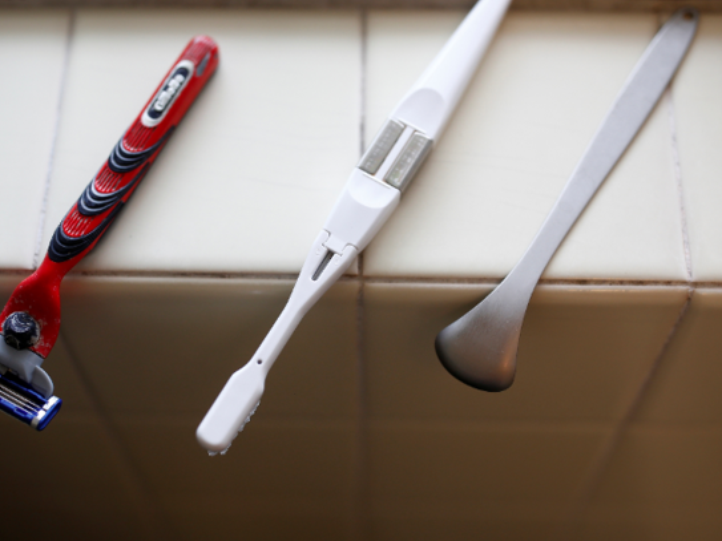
Query: Give the depth of the white toothbrush seen at 364,206 relative to the camera. Tell me briefly.
Result: Depth: 27.8 centimetres.
Query: Where along the depth axis is the silver metal tool seen at 508,303, counting from the camera? Tell me briefly.
Result: That's 27.7 centimetres.
Query: How distant is the silver metal tool seen at 508,303 from the red razor handle seen at 111,190? Tell me briefly.
Result: It's about 13.5 centimetres.
Query: What is the depth value of point 125,197? Tell me briefly.
Result: About 29.0 centimetres.
Query: camera to the red razor handle seen at 111,190 distance pls
Tell me briefly.
Result: 28.6 centimetres or so.
